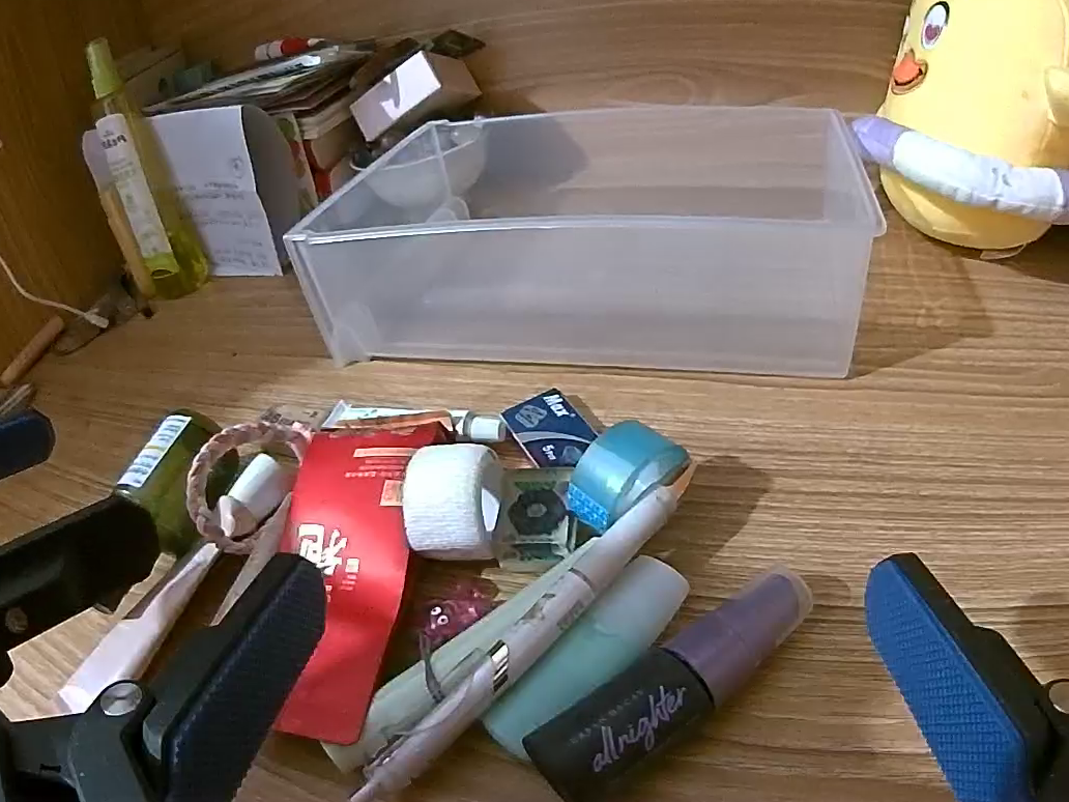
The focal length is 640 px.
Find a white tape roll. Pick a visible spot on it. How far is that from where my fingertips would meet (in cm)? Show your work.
Where the fingertips would meet: at (599, 557), depth ≈ 12.9 cm
White tape roll: at (453, 482), depth ≈ 19.5 cm
Ahead = object depth − fingertip depth = 19.5 − 12.9 = 6.6 cm
Right of the fingertips ≈ -4.5 cm
Down from the fingertips ≈ -0.5 cm
Distance = √(ahead² + right² + down²) = √(6.6² + (-4.5)² + (-0.5)²) = 8.0 cm
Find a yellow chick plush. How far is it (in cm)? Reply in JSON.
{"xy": [994, 89], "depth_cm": 24.6}
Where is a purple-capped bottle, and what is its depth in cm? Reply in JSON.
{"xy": [655, 702], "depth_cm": 14.2}
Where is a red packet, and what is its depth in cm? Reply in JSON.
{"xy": [349, 487], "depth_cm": 21.4}
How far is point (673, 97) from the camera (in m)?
0.44
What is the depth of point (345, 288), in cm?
28.6
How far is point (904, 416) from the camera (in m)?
0.24
